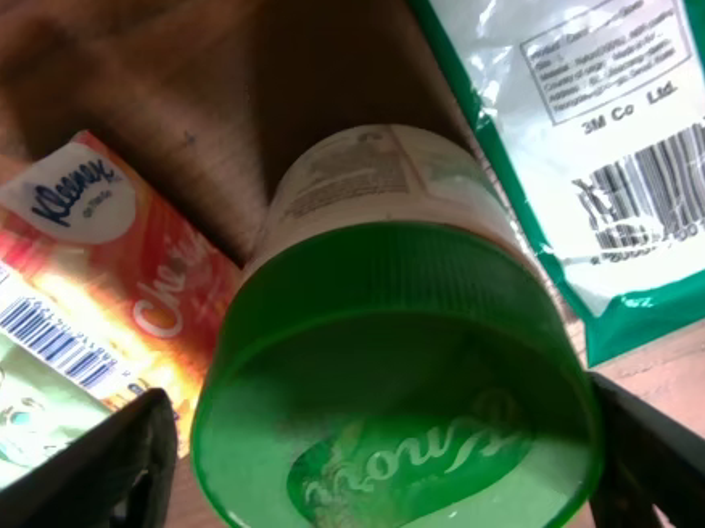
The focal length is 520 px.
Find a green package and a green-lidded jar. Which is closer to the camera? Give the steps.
Green package: at (686, 174), depth ~ 13.2 cm
Green-lidded jar: at (396, 406), depth ~ 7.6 cm
Comparison: 7.6 < 13.2
Closer to the camera: green-lidded jar
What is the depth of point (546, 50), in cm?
12.1
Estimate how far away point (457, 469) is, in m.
0.082
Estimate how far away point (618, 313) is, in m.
0.155
